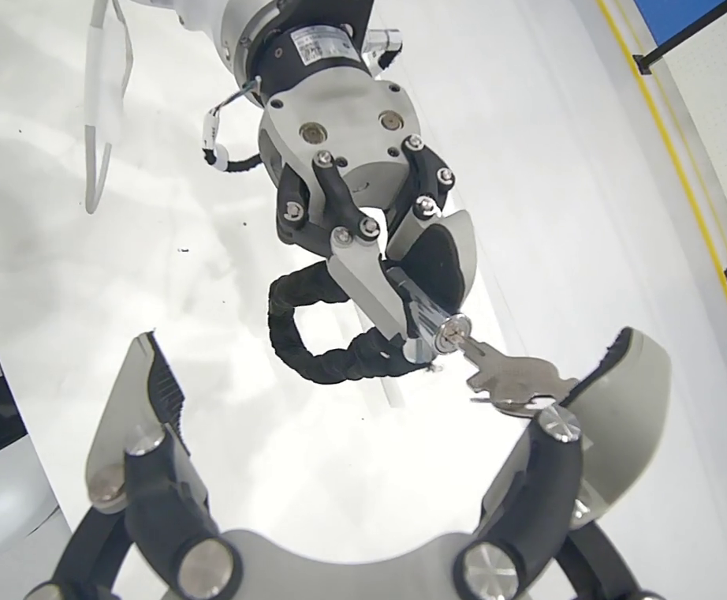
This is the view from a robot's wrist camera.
Prompt: Straight-line distance, the spot at x=277, y=12 to the small white label @ x=315, y=45 (centimeters)? Use a full sentence.
Response: The small white label @ x=315, y=45 lies at a distance from the spot at x=277, y=12 of about 2.4 cm.

Prompt: How far does the camera sit from the small white label @ x=315, y=45 (centimeters)? Use a full sentence.
Response: The camera is separated from the small white label @ x=315, y=45 by 18.4 cm.

Prompt: What's the depth to the spot at x=181, y=295 (centimeters)? Use a full sentence.
Response: The depth of the spot at x=181, y=295 is 45.4 cm.

Prompt: Let me know the depth of the spot at x=66, y=176. (in centimeters) Use a full sentence.
Response: In camera coordinates, the spot at x=66, y=176 has a depth of 42.4 cm.

